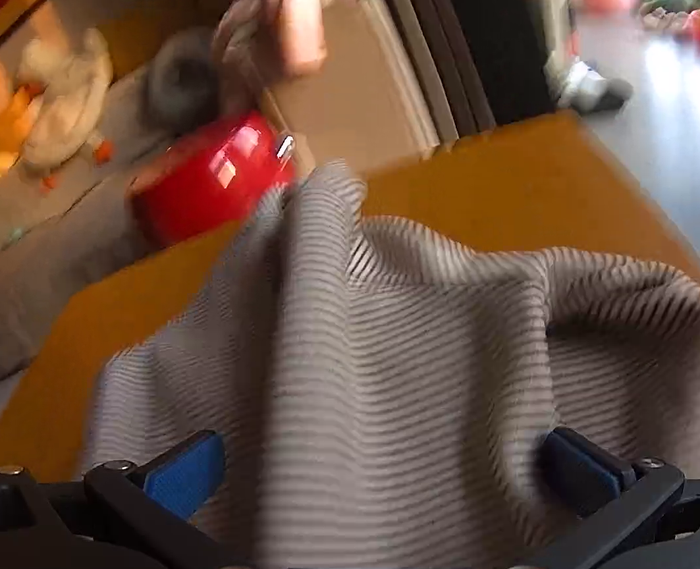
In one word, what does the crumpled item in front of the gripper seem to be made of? Fabric
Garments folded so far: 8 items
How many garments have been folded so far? 8 items
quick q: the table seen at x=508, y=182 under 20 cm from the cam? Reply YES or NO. NO
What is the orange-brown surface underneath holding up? A crumpled grey cloth item is lying on the orange-brown surface.
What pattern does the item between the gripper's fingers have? It has narrow light and dark stripes.
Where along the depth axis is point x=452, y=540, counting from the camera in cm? 12.9
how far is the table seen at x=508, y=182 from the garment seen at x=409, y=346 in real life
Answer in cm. 19.6
